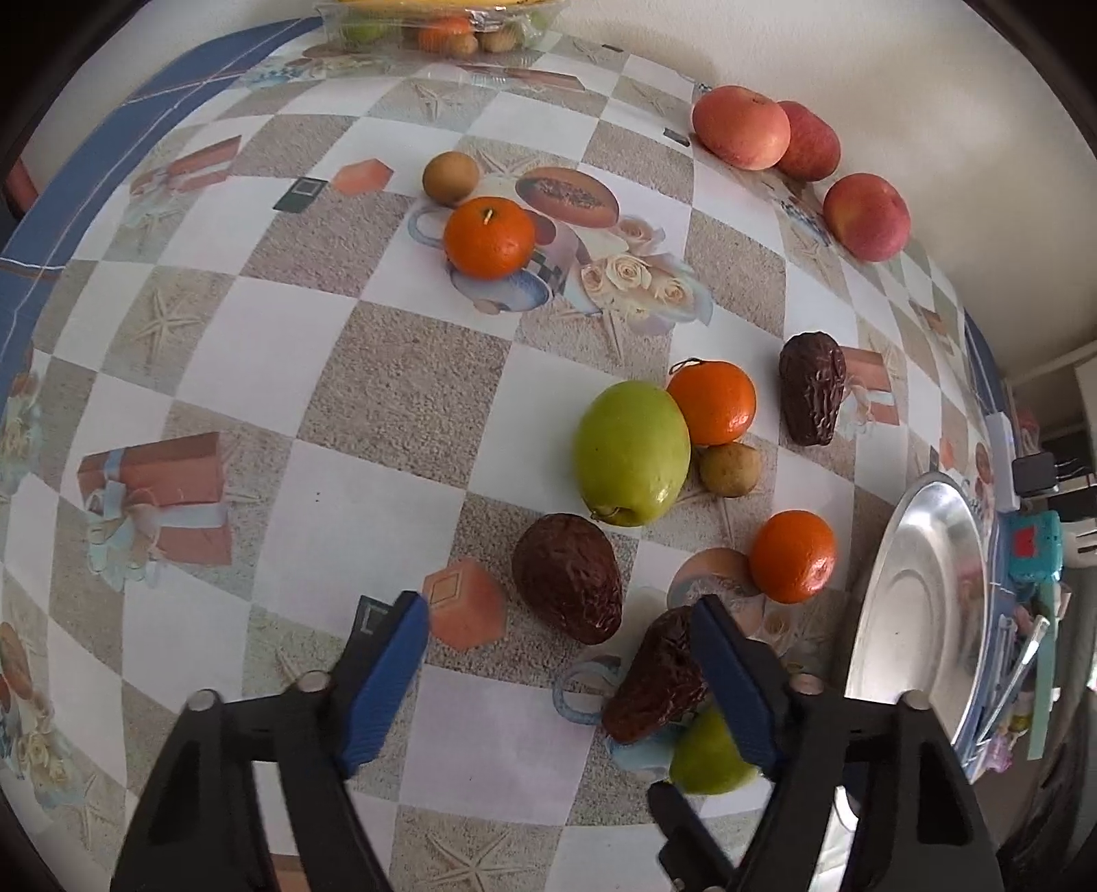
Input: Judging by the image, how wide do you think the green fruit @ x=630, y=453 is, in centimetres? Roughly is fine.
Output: about 4 centimetres
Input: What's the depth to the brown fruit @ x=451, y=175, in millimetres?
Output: about 143 millimetres
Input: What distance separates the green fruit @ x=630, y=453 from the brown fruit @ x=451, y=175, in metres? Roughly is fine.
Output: about 0.14 metres
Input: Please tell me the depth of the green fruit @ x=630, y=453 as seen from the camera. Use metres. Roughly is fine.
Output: about 0.13 metres
